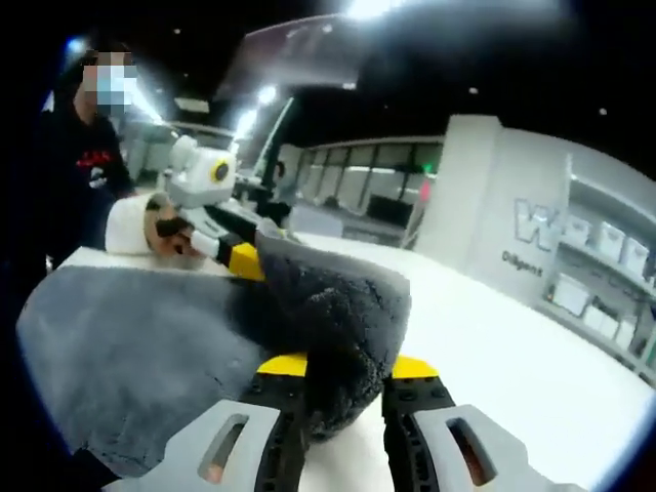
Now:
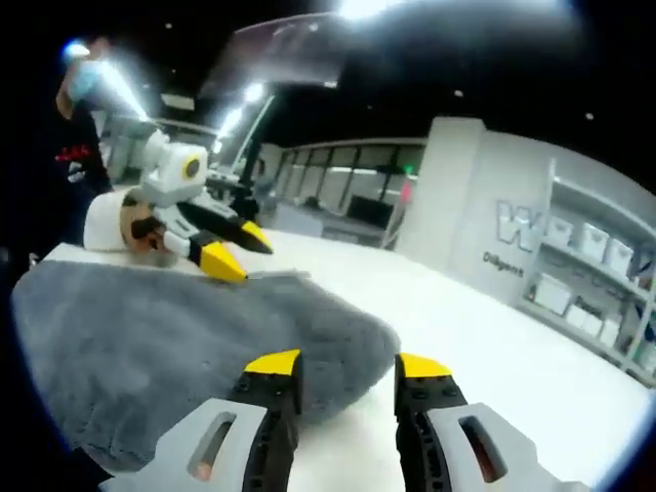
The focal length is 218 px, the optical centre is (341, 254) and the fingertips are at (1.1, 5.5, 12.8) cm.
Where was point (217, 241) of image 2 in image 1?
[247, 242]
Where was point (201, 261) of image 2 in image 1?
[230, 261]
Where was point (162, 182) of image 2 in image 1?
[190, 184]
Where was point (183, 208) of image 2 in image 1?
[211, 211]
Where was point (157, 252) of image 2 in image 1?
[182, 257]
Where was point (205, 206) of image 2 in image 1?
[232, 211]
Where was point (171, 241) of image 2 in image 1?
[200, 241]
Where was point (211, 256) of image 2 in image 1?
[242, 256]
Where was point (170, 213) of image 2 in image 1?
[198, 214]
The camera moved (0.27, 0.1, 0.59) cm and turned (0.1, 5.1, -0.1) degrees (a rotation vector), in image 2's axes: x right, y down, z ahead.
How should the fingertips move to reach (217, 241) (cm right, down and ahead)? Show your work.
Match in image 1: (247, 242)
Lens distortion: too large to triangulate
Depth by eye ≈ 19.2 cm
Right of the camera ≈ -12.3 cm
Down from the camera ≈ -1.3 cm
From the fingertips = (right, down, depth) - fingertips = (-12.3, -1.3, 19.2) - (1.1, 5.5, 12.8) = (-13.4, -6.8, 6.4) cm
Between the fingers? no
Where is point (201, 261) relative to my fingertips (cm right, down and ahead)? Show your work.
Match in image 1: (230, 261)
Lens distortion: too large to triangulate
Depth by eye ≈ 17.7 cm
Right of the camera ≈ -13.4 cm
Down from the camera ≈ 0.7 cm
From the fingertips = (right, down, depth) - fingertips = (-13.4, 0.7, 17.7) - (1.1, 5.5, 12.8) = (-14.5, -4.8, 4.9) cm
Between the fingers? no
